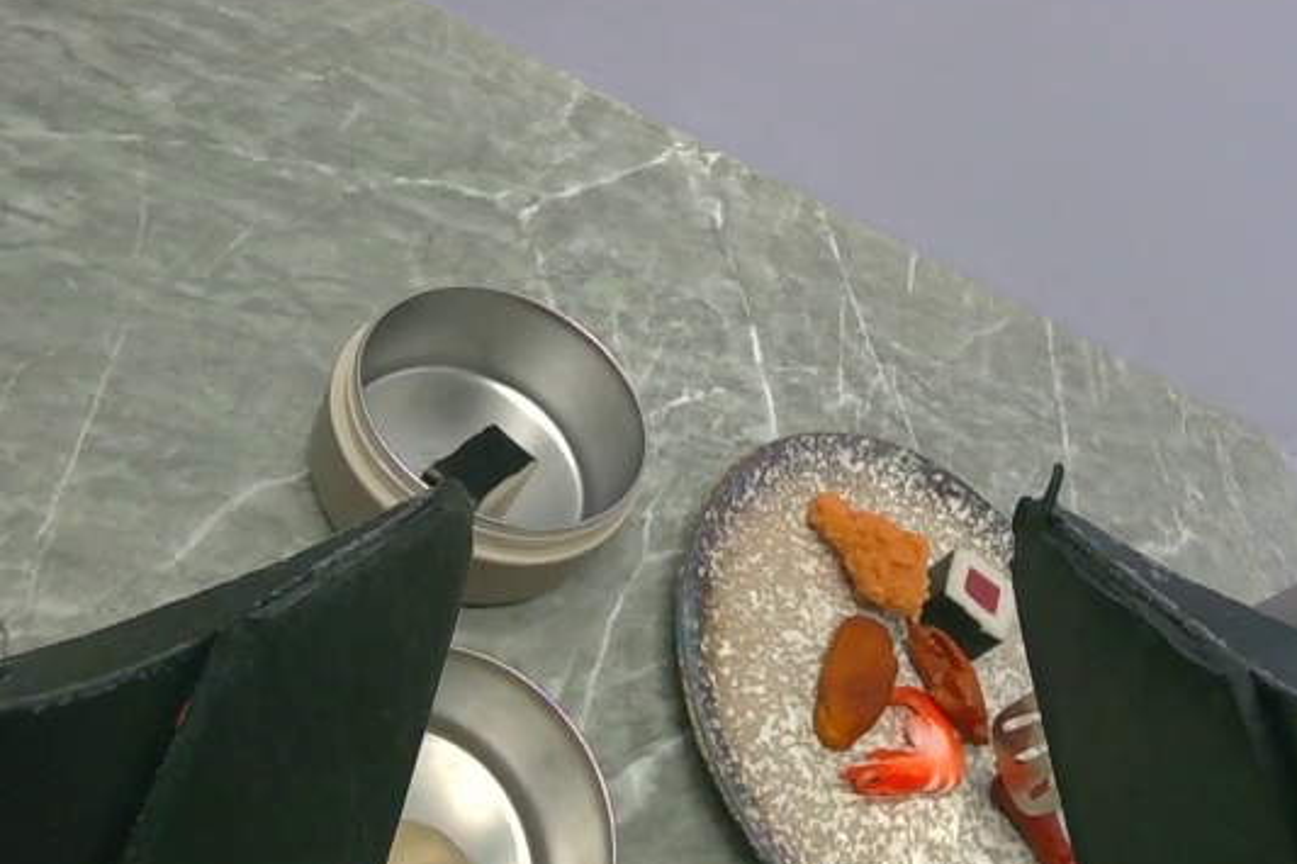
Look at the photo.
(1) Does the orange crumbly chunk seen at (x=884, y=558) fall inside the left half of the frame?
Solution: No
(2) Of the two upright gridlines in a rule-of-thirds overlay, which one, left or right, is more distant from the orange crumbly chunk?
Solution: Left
